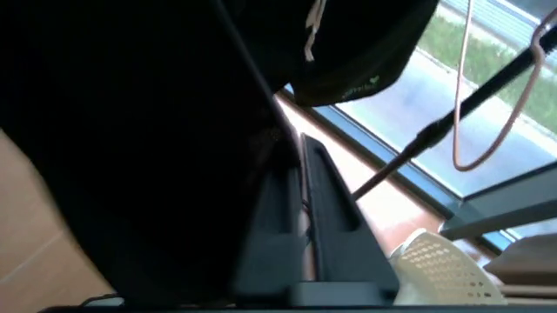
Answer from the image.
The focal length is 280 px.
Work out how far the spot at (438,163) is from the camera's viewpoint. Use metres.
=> Approximately 1.24 m
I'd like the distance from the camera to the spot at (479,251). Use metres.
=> Approximately 1.27 m
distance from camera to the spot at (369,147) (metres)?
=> Approximately 1.32 m
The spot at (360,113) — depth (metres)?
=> Approximately 1.32 m
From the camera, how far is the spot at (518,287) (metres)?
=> Approximately 1.03 m
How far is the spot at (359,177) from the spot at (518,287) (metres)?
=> Approximately 0.70 m
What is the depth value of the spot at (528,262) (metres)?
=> Approximately 1.00 m
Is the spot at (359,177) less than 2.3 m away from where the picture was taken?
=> Yes
